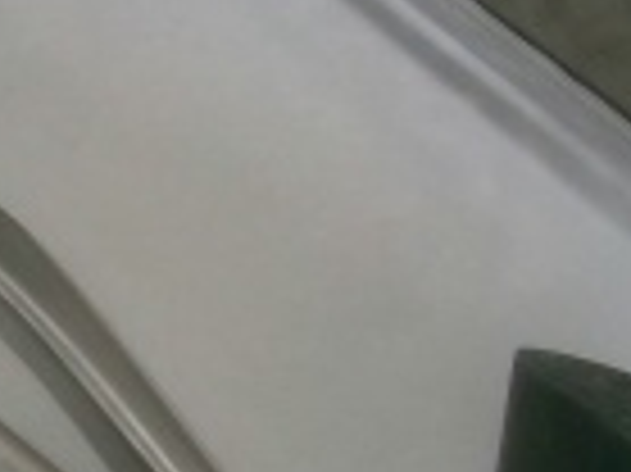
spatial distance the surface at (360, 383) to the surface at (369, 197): 5 centimeters
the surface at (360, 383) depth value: 20 centimeters
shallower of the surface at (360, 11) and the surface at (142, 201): The surface at (142, 201)
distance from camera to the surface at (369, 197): 22 centimeters
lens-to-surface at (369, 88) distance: 24 centimeters
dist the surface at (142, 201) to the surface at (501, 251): 8 centimeters
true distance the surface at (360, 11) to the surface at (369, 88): 3 centimeters
